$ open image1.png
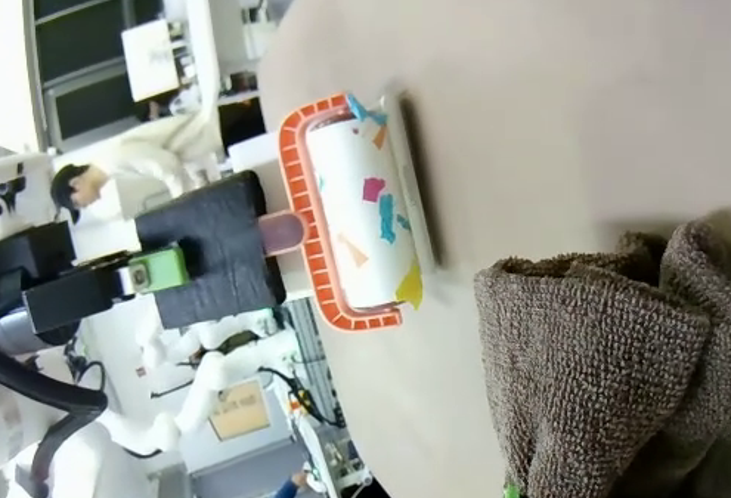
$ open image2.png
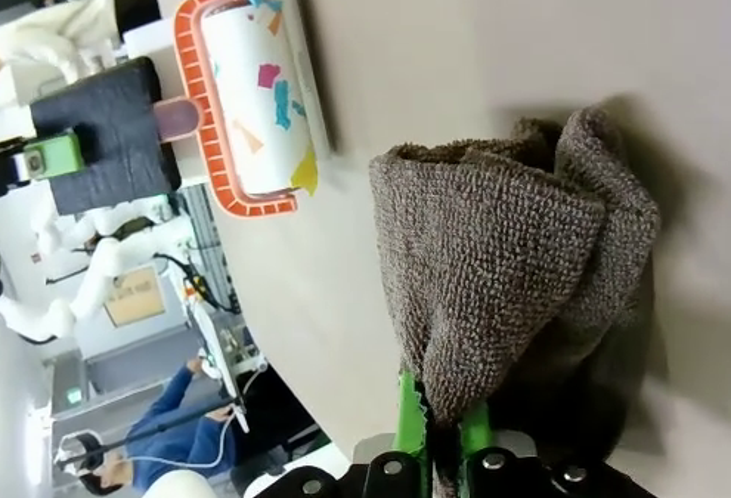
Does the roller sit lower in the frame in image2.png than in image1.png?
No

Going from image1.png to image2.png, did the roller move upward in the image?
Yes

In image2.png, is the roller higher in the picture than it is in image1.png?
Yes

